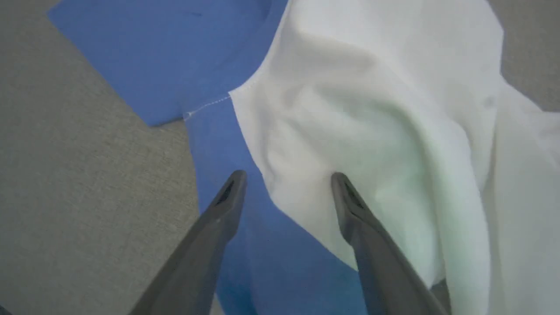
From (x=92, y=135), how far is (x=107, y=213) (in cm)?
5.7

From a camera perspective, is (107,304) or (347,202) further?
(107,304)

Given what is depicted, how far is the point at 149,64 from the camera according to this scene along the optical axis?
15.6cm

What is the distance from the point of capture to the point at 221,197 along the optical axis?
87 millimetres

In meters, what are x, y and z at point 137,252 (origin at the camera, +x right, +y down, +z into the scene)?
(-0.092, 0.062, 0.136)

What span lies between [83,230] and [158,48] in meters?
0.14

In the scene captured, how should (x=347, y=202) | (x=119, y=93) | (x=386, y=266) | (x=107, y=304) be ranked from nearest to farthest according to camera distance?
(x=386, y=266) < (x=347, y=202) < (x=107, y=304) < (x=119, y=93)

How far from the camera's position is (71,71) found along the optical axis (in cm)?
16.2

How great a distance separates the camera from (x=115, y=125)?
5.92 inches

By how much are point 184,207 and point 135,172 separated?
0.04 meters

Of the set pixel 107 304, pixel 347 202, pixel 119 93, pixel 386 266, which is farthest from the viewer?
pixel 119 93

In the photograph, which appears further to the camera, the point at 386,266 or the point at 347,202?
the point at 347,202

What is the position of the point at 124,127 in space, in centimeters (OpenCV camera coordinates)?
(-11.0, -2.1, 15.0)

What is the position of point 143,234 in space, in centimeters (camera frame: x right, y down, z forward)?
(-8.8, 5.0, 13.7)

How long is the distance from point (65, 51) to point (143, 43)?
71 mm

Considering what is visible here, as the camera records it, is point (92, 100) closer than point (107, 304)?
No

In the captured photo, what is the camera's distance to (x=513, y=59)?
6.15 inches

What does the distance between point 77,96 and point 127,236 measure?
4.49 inches

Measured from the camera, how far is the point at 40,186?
0.485ft

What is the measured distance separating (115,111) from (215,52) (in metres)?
0.08

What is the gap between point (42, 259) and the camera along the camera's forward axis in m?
0.14

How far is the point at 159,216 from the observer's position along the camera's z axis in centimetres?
13.8

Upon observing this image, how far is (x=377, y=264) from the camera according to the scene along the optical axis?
0.207 feet
